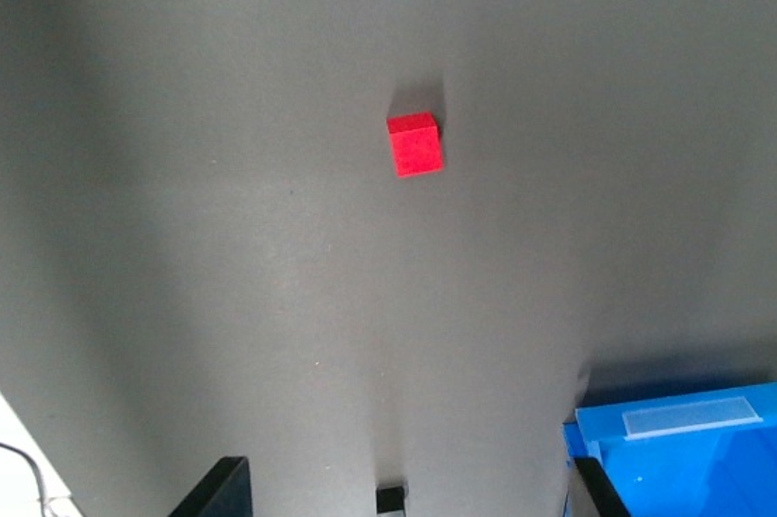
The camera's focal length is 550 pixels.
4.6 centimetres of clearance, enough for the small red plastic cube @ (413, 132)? yep
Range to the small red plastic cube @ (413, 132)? roughly 0.397 metres
